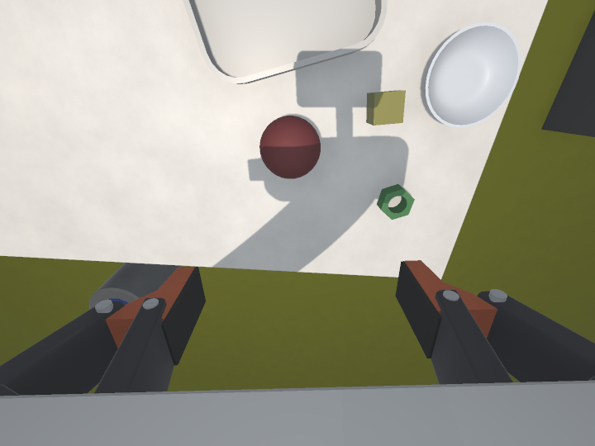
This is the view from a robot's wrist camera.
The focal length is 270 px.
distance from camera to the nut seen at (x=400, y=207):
362 millimeters
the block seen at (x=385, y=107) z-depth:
287 millimeters
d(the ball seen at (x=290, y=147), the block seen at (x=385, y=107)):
113 millimeters
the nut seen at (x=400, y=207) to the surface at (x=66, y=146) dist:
430 millimeters
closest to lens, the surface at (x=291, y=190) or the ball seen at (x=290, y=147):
the ball seen at (x=290, y=147)
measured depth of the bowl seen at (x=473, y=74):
300 millimeters
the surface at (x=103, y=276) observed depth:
1531 millimeters
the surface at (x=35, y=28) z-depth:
279 millimeters
